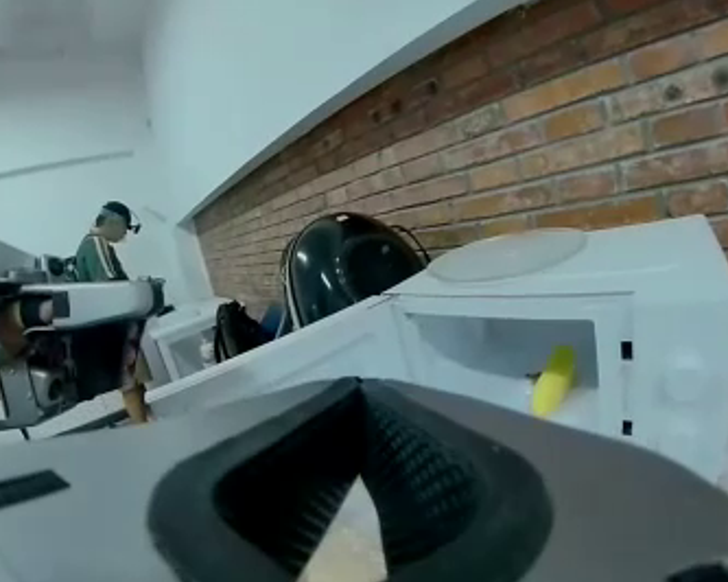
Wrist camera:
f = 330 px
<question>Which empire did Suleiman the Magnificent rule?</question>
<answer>The Ottoman Empire</answer>
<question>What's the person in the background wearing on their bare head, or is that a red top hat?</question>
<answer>It's not a red top hat, the person is wearing a dark cap.</answer>
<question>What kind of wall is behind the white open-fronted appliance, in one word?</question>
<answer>Brick</answer>
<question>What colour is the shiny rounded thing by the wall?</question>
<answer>It's black.</answer>
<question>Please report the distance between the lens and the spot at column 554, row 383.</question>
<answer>18.3 inches</answer>
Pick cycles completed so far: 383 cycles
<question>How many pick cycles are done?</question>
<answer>383 pick cycles are done.</answer>
